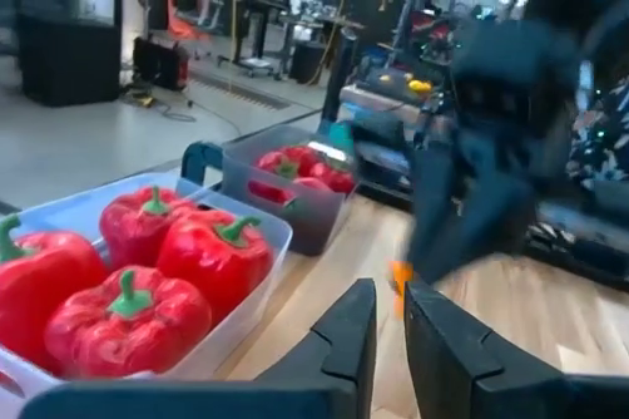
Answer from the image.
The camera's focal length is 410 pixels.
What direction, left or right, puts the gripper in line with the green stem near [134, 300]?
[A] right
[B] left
B
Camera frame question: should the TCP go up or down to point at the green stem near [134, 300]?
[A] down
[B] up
A
